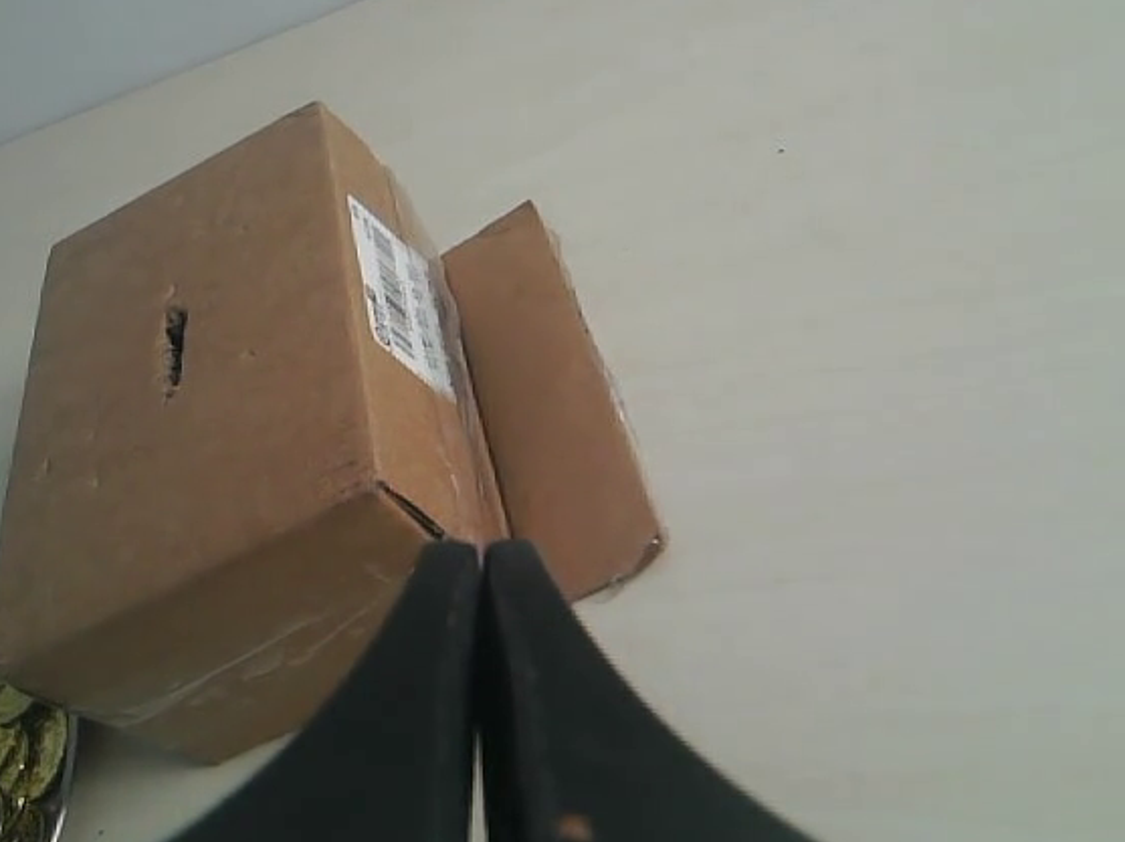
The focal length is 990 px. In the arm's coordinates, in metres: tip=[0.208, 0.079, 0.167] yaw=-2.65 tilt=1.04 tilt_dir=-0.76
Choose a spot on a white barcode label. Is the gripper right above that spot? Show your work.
White barcode label: at (394, 285)
Spot straight below the gripper: (802, 837)
Error right in the picture ≈ -0.095 m
Error up in the picture ≈ 0.168 m
Picture right, in the arm's axes = (cos(yaw), sin(yaw)) = (cos(-2.65), sin(-2.65)) = (-0.882, -0.472)
Picture up, in the arm's axes = (-sin(yaw), cos(yaw)) = (0.472, -0.882)
Move = error right × picture right + error up × picture up = -0.095 × (-0.882, -0.472) + 0.168 × (0.472, -0.882) = (0.163, -0.103) m
New position = tip + move = (0.208, 0.079) + (0.163, -0.103) = (0.371, -0.024) m
Distance to move = √(0.163² + (-0.103)²) = 0.193 m
Lined up (within 0.02 m)? 0.193 ≥ 0.02, so no
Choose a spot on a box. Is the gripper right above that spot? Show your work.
Box: at (257, 423)
Spot straight below the gripper: (802, 837)
Error right in the picture ≈ -0.119 m
Error up in the picture ≈ 0.104 m
Picture right, in the arm's axes = (cos(yaw), sin(yaw)) = (cos(-2.65), sin(-2.65)) = (-0.882, -0.472)
Picture up, in the arm's axes = (-sin(yaw), cos(yaw)) = (0.472, -0.882)
Move = error right × picture right + error up × picture up = -0.119 × (-0.882, -0.472) + 0.104 × (0.472, -0.882) = (0.154, -0.036) m
New position = tip + move = (0.208, 0.079) + (0.154, -0.036) = (0.362, 0.043) m
Distance to move = √(0.154² + (-0.036)²) = 0.158 m
Lined up (within 0.02 m)? 0.158 ≥ 0.02, so no
